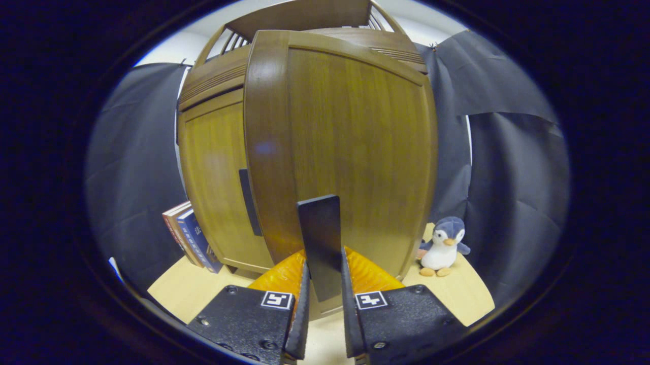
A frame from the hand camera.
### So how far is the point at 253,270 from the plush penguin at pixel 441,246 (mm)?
About 141 millimetres.

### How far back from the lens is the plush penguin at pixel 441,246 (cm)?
I'd say 9.3 centimetres.

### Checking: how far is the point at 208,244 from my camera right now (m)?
Maybe 0.106 metres.

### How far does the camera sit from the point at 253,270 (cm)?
9.5 centimetres or so.

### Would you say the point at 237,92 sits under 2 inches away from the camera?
No.

